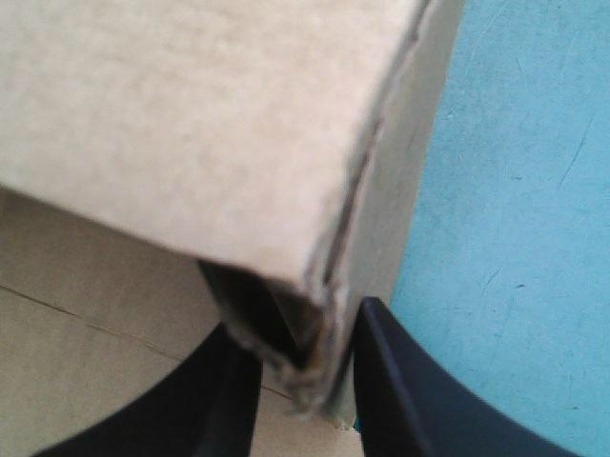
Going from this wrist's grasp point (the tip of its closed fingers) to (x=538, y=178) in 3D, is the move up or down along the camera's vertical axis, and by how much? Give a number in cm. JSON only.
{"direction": "up", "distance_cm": 4.7}

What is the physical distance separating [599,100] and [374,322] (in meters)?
0.22

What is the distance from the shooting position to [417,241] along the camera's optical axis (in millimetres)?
246

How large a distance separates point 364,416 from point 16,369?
0.24m

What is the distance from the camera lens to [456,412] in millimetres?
71

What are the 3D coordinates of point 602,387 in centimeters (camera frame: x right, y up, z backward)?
(13.7, -8.3, -21.7)

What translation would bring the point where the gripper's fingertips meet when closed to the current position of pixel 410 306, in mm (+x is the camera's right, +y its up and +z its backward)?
(52, -18, -116)

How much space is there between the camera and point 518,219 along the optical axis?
24.1 cm

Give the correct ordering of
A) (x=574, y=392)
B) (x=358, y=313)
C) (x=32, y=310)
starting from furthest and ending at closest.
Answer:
(x=32, y=310), (x=574, y=392), (x=358, y=313)

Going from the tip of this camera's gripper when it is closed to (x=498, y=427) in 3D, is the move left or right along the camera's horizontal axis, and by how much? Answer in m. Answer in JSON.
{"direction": "right", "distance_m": 0.026}

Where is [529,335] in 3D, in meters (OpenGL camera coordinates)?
(0.108, -0.062, -0.227)

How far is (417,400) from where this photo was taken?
0.246 feet

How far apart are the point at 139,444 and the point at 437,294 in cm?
19.8

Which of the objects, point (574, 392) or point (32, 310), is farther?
point (32, 310)

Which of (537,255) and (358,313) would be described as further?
(537,255)

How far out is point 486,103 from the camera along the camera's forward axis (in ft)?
0.85

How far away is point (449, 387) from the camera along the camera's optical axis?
0.261 ft

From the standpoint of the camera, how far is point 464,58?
267mm

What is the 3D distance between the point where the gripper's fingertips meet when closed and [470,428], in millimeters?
60

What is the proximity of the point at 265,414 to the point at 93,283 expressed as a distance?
0.12 meters

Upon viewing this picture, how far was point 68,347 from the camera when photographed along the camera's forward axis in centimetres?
26.1

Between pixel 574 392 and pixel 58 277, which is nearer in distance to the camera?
pixel 574 392

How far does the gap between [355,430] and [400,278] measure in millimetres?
77

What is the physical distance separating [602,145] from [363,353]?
20.8 centimetres

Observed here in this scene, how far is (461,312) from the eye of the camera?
0.23m

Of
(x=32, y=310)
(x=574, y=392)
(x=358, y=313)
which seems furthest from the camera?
(x=32, y=310)

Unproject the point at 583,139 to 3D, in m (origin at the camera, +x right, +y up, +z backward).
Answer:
(0.145, 0.035, -0.247)
